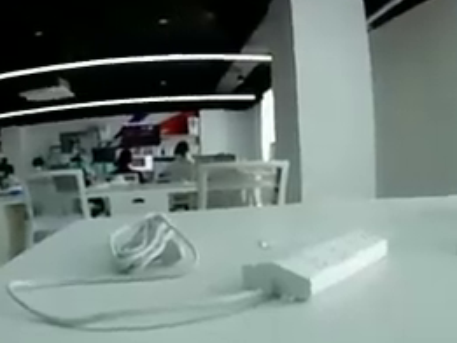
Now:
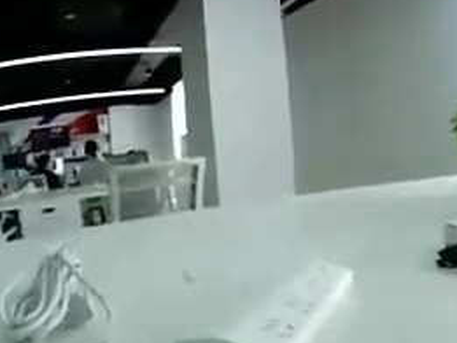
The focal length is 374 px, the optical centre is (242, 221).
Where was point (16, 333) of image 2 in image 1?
[122, 261]
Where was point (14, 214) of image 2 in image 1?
[102, 203]
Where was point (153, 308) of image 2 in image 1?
[229, 259]
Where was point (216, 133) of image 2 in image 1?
[301, 141]
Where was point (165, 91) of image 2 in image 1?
[255, 98]
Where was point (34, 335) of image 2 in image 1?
[136, 262]
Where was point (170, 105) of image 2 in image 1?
[260, 112]
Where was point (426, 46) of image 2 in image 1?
out of view
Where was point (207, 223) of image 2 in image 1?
[283, 213]
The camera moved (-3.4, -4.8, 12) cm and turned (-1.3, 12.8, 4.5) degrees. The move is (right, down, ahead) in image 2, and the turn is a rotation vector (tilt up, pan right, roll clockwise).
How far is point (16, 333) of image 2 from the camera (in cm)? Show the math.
Match in image 1: (122, 261)
Lens distortion: too large to triangulate
Depth ≈ 28.8 cm
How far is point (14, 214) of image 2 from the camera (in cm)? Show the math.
Match in image 1: (102, 203)
Lens distortion: too large to triangulate
Depth ≈ 193.5 cm
